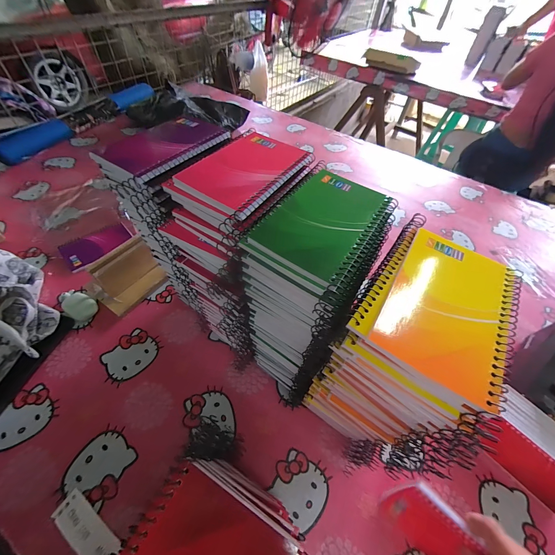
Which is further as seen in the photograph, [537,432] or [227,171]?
[537,432]

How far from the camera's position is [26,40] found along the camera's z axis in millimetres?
755

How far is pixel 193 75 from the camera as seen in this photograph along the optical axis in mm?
2114

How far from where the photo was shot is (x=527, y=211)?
775mm

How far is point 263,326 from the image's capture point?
30.6 centimetres

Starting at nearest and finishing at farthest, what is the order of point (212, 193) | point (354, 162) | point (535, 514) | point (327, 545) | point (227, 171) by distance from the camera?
point (212, 193), point (227, 171), point (327, 545), point (535, 514), point (354, 162)

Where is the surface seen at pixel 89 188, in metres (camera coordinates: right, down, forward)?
(-0.498, -0.235, 0.687)

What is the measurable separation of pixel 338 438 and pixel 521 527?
24.2 cm

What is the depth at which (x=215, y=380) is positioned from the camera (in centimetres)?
41.2

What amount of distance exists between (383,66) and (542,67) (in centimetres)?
74.5

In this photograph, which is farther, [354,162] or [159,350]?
[354,162]

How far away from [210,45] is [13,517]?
1.58 meters

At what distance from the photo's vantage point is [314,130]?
981mm

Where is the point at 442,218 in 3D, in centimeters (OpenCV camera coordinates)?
(45.2, -16.3, 71.2)

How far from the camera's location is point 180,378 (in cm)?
40.9

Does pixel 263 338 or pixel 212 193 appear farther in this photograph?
pixel 263 338

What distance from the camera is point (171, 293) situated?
50.5cm

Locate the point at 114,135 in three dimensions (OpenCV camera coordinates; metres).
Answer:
(-0.583, -0.506, 0.927)

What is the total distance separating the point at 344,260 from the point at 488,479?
0.41 meters

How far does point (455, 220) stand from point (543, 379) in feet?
1.51

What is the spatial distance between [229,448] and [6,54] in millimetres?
1134

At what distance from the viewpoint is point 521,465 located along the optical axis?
0.37 m

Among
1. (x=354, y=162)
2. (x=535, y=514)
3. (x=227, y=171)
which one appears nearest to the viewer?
(x=227, y=171)
